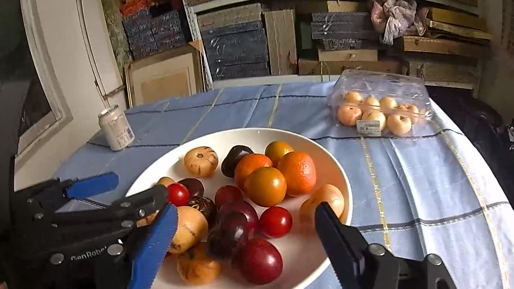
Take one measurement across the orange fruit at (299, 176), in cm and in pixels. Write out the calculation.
Actual size ≈ 4.6 cm
Opposite edges: (290, 152), (306, 193)
Size in the image = sqrt((306 - 290)^2 + (193 - 152)^2) = 44 px
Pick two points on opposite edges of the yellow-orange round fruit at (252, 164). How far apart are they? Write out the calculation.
Actual size ≈ 4.2 cm
Opposite edges: (234, 180), (264, 155)
Size in the image = sqrt((264 - 234)^2 + (180 - 155)^2) = 39 px
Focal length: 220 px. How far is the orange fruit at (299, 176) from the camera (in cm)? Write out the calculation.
Depth = focal length * actual size / size in the image = 220 * 4.6 / 44 = 23.0 cm
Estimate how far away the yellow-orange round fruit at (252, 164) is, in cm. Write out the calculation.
Depth = focal length * actual size / size in the image = 220 * 4.2 / 39 = 23.7 cm
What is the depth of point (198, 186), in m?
0.252
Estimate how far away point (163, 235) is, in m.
0.091
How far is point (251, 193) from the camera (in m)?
0.202
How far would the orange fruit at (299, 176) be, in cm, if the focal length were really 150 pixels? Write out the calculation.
Depth = focal length * actual size / size in the image = 150 * 4.6 / 44 = 15.7 cm
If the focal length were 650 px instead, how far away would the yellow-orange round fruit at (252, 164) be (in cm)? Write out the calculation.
Depth = focal length * actual size / size in the image = 650 * 4.2 / 39 = 70.0 cm
